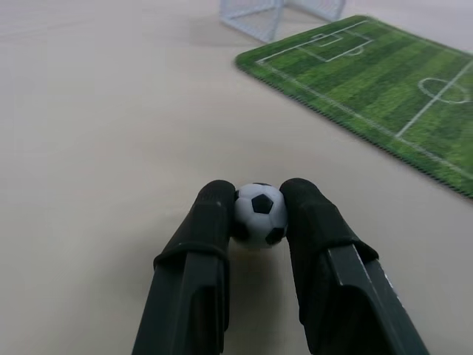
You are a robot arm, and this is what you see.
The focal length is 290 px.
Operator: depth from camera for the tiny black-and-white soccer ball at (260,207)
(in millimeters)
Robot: Around 87 millimeters.
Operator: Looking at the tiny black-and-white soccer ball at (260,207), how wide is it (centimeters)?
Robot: Around 1.6 centimeters.
